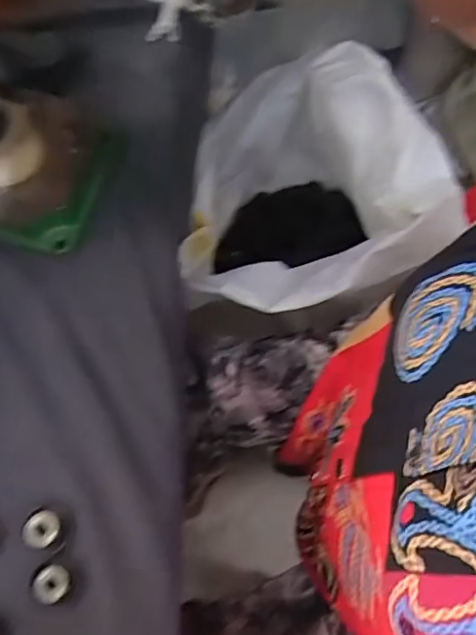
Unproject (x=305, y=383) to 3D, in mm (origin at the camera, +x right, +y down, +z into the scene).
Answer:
(61, 60, 477)

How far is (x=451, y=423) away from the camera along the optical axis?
265 mm

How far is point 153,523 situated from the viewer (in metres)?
0.36

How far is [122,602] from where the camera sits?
0.34 m

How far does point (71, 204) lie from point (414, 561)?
0.34m

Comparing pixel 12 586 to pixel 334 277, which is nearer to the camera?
pixel 12 586

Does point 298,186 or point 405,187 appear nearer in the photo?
point 405,187

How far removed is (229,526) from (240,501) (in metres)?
0.04

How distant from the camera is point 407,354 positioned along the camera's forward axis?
310 mm

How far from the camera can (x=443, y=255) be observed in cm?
32.2

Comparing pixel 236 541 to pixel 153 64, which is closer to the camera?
pixel 153 64

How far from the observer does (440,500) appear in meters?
0.26

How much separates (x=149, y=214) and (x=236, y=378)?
0.496 ft

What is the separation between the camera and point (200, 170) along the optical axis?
0.70 m

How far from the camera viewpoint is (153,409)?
0.39 meters

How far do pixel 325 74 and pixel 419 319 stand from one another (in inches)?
15.30

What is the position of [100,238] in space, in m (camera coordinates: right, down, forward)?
(-0.106, -0.059, 0.436)

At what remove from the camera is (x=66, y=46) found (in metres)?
0.49

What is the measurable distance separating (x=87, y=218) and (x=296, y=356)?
8.15 inches

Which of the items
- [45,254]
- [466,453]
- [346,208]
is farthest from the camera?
[346,208]

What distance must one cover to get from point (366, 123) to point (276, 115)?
0.11 m

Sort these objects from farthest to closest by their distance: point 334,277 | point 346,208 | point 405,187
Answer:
point 346,208, point 405,187, point 334,277

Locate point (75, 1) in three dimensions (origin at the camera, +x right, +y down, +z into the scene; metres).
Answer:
(-0.137, -0.264, 0.510)
